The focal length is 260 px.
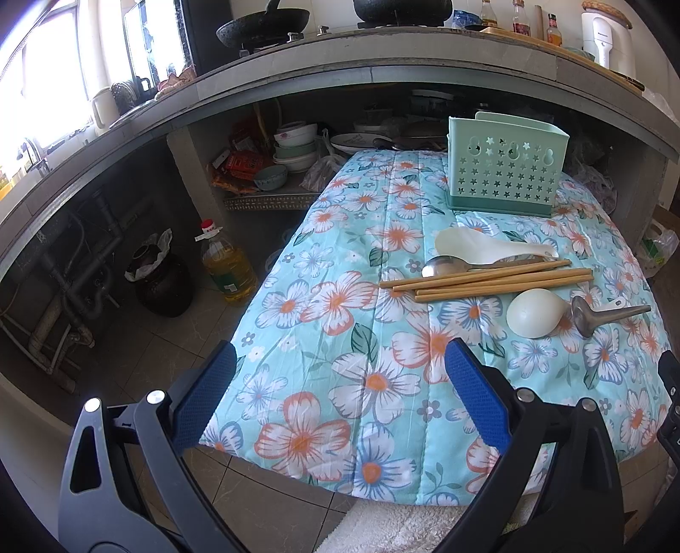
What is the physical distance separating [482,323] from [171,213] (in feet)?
5.246

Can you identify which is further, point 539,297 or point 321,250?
point 321,250

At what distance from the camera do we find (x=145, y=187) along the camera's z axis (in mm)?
1087

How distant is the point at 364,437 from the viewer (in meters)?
0.165

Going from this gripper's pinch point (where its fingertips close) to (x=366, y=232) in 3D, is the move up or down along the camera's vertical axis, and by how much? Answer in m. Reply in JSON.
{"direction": "up", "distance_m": 0.083}

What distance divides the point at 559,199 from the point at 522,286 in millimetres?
276

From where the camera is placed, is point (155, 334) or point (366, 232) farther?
point (155, 334)

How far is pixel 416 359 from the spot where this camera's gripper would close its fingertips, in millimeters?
96

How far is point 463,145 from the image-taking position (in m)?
0.294

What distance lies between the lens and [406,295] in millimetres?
251

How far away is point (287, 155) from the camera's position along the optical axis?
2.637ft

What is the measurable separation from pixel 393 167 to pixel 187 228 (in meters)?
1.326

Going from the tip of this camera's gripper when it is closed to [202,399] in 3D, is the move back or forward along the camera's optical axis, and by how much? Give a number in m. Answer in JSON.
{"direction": "back", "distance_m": 0.056}

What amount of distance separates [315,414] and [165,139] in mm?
944

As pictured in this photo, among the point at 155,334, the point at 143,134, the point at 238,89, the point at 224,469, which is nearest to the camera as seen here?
the point at 238,89

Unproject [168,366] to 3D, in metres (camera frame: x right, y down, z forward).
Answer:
(-0.676, 0.373, 0.809)

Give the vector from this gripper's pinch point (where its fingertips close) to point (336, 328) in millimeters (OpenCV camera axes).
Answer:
(-5, 17, 100)

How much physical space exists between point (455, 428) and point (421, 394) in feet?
0.129

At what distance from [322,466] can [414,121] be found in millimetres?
961

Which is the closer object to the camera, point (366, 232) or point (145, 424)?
point (145, 424)

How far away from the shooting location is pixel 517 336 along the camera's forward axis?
200mm

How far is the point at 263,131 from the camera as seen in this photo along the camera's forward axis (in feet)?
3.031

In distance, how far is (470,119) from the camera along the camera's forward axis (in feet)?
0.864

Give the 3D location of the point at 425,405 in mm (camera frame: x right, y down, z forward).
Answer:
(62, 101, 170)

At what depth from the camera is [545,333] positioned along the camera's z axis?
181 mm

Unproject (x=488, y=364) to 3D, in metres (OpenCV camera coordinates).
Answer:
(0.123, 0.079, 0.185)

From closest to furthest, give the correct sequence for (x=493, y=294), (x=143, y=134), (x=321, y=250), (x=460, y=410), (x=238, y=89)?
(x=460, y=410), (x=493, y=294), (x=321, y=250), (x=238, y=89), (x=143, y=134)
